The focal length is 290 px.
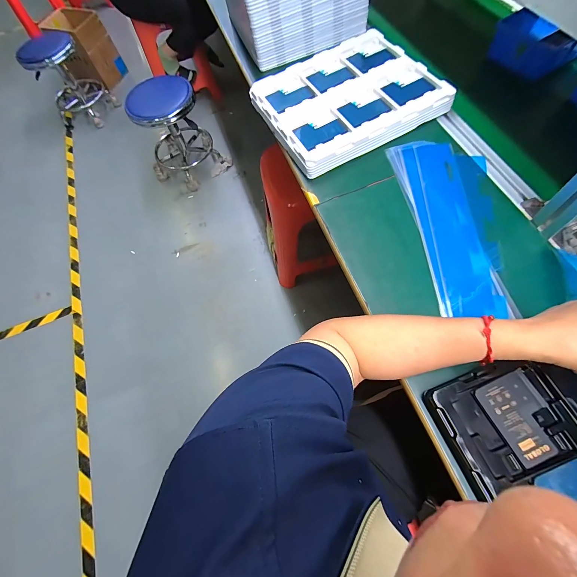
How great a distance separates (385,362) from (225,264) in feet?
3.607

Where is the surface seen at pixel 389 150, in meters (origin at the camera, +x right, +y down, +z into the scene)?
(0.195, -0.266, 0.550)

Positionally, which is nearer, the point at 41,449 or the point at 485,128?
the point at 485,128

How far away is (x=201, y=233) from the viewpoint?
1.429 meters

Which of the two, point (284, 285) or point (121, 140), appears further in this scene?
point (121, 140)

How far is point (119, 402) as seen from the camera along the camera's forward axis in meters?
1.173

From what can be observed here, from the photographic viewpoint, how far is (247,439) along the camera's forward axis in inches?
6.27

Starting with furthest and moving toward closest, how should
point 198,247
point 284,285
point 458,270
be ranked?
1. point 198,247
2. point 284,285
3. point 458,270

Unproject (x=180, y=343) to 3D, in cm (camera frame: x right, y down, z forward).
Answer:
(-47.6, 24.2, 125.9)

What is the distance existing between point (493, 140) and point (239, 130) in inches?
54.82

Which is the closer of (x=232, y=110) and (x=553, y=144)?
(x=553, y=144)

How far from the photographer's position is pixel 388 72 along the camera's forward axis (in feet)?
1.932

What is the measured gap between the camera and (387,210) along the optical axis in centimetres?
50.1

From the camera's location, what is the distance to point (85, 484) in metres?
1.041

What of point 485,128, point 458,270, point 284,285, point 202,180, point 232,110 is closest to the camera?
point 458,270

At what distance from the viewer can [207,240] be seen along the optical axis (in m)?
1.410

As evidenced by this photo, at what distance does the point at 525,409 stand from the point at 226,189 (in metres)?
1.492

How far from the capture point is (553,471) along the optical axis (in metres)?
0.314

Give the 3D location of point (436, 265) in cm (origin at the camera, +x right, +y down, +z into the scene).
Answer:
(22.8, -3.5, 44.1)

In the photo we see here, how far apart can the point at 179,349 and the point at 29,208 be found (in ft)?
4.732

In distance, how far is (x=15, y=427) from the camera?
143.4 cm

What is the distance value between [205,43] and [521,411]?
2.109 metres

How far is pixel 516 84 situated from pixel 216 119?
4.956 feet
